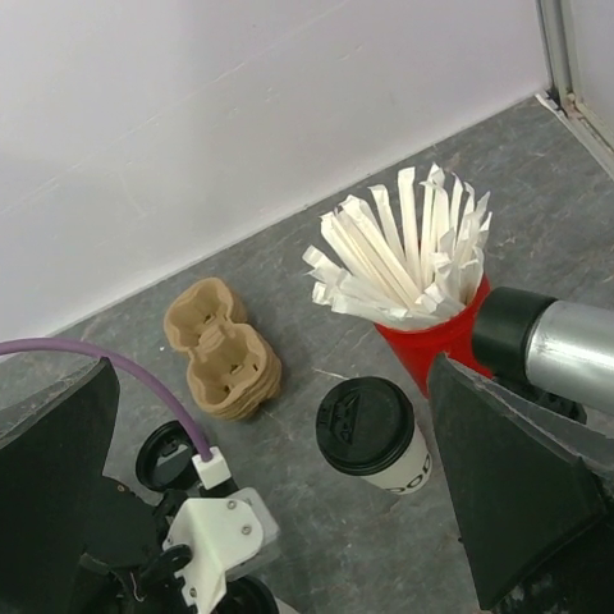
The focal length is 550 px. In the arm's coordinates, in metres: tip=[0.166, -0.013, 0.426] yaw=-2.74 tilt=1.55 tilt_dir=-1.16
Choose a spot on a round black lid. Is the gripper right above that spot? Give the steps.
Round black lid: pixel (365, 412)
Going straight down, the gripper lands at: (536, 612)
Error right in the image ≈ -0.083 m
Error up in the image ≈ 0.146 m
Image right, in the arm's axes = (cos(yaw), sin(yaw)) = (cos(-2.74), sin(-2.74)) = (-0.920, -0.391)
Image up, in the arm's axes = (-sin(yaw), cos(yaw)) = (0.391, -0.920)
Move = error right * image right + error up * image up = -0.083 * (-0.920, -0.391) + 0.146 * (0.391, -0.920) = (0.133, -0.102) m
New position = tip + move = (0.166, -0.013) + (0.133, -0.102) = (0.299, -0.115) m
Distance to move = sqrt(0.133^2 + (-0.102)^2) = 0.168 m
Lined up (within 0.02 m)? 0.168 >= 0.02, so no
